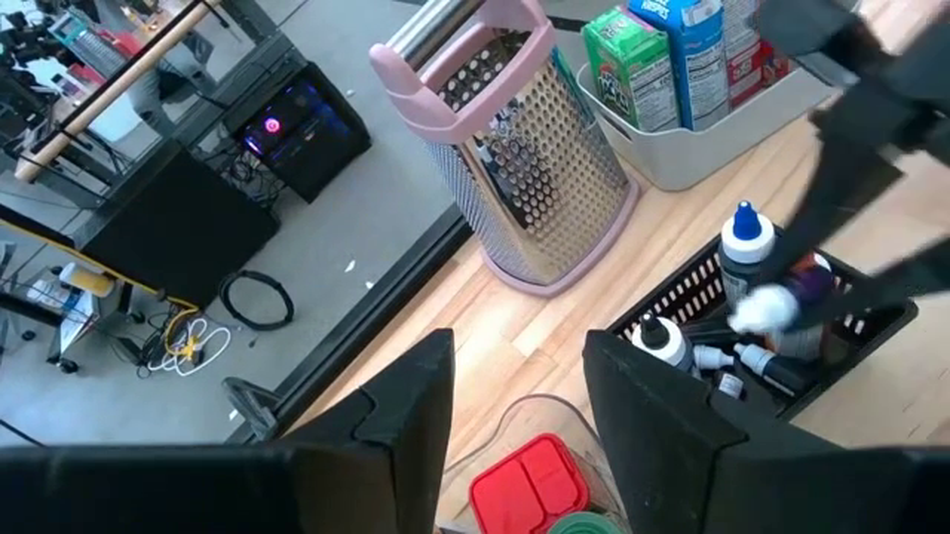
How far are the gripper fingertips from the red lid at (530, 482)? Answer in centimetres. Roughly 19.3 cm
How far do I need to slide sideways to line up with the basket at (843, 365)? Answer in centimetres. 19.2 cm to the right
In the direction the gripper is pointing, how far off is the basket at (843, 365)? Answer in centimetres. Roughly 13.5 cm
Given the wrist camera frame, should the end effector be moved up or down to point directly at the basket at (843, 365)? Down
